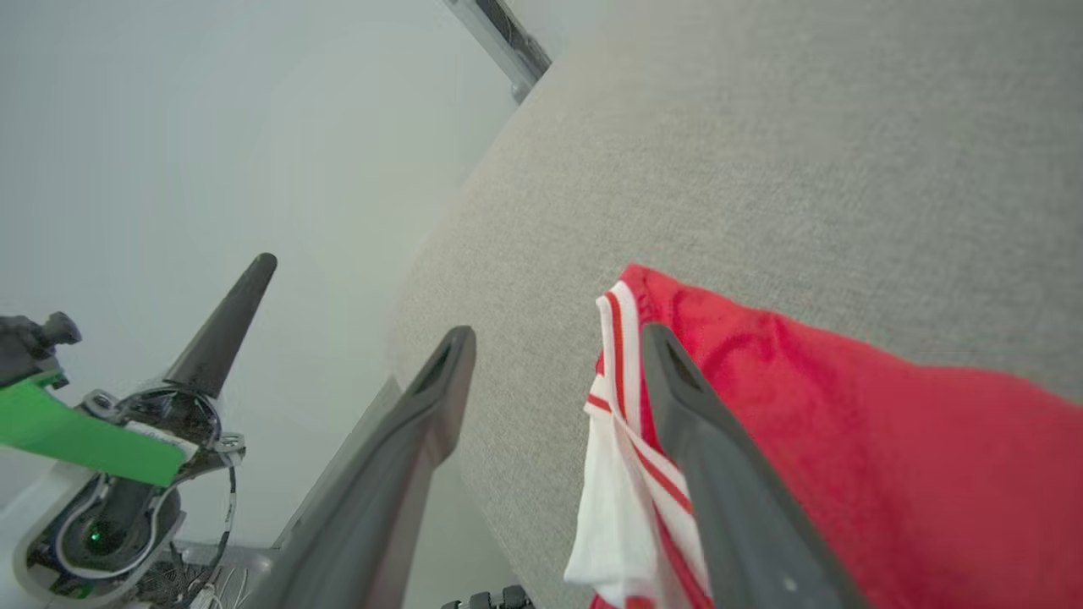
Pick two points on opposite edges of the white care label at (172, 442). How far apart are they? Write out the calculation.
Actual size ≈ 3.1 cm
Opposite edges: (134, 421), (194, 455)
Size in the image = sqrt((194 - 134)^2 + (455 - 421)^2) = 69 px
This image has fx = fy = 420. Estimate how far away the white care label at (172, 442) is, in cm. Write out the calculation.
Depth = focal length * actual size / size in the image = 420 * 3.1 / 69 = 18.9 cm
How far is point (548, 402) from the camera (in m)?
0.258
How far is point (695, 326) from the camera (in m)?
0.162
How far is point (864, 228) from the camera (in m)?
0.175
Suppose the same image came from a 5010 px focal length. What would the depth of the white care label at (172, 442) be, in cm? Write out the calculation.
Depth = focal length * actual size / size in the image = 5010 * 3.1 / 69 = 225.1 cm
